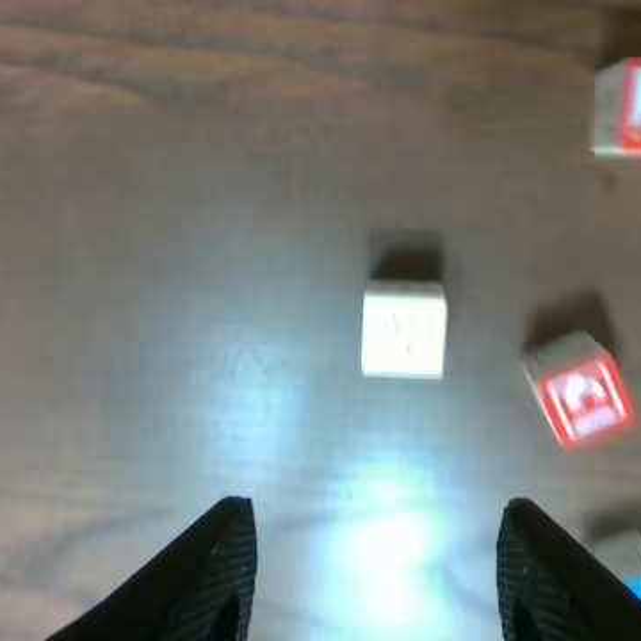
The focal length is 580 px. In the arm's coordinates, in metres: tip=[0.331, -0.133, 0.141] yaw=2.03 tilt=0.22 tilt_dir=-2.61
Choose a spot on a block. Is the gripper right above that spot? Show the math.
Block: pixel (405, 305)
Spot straight below the gripper: (374, 333)
Error right in the picture ≈ 0.011 m
Error up in the picture ≈ 0.011 m
Picture right, in the arm's axes = (cos(yaw), sin(yaw)) = (cos(2.03), sin(2.03)) = (-0.443, 0.896)
Picture up, in the arm's axes = (-sin(yaw), cos(yaw)) = (-0.896, -0.443)
Move = error right × picture right + error up × picture up = 0.011 × (-0.443, 0.896) + 0.011 × (-0.896, -0.443) = (-0.015, 0.005) m
Goal = tip + move = (0.331, -0.133) + (-0.015, 0.005) = (0.316, -0.128) m
Length of the move = √((-0.015)² + 0.005²) = 0.016 m
Lined up (within 0.02 m)? 0.016 < 0.02, so yes
